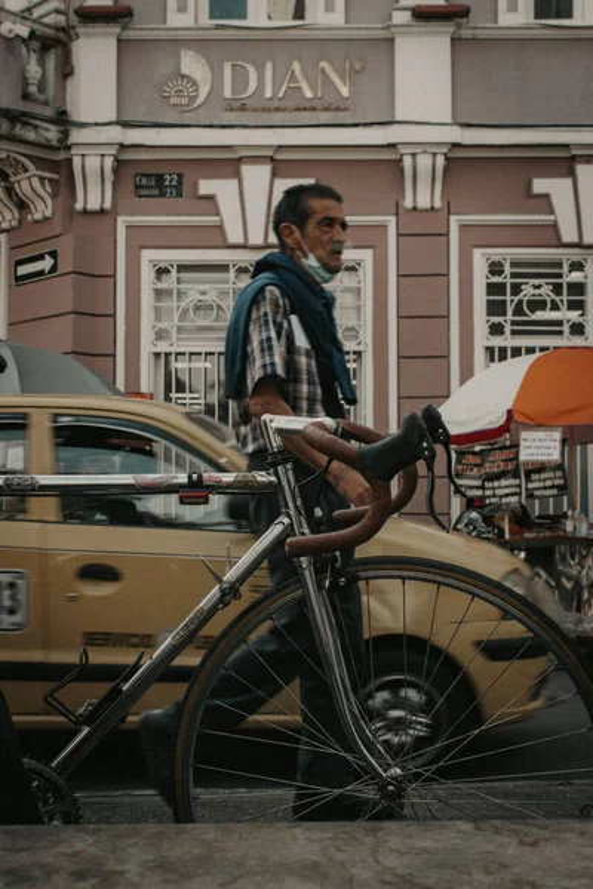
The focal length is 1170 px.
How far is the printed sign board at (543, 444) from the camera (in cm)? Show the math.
Edges: (518, 446), (562, 446)
Real size: about 37.4 cm
Apparent size = 562 - 518 = 44 px
Distance = focal length * real size / apparent size = 1170 * 37.4 / 44 = 994.5 cm
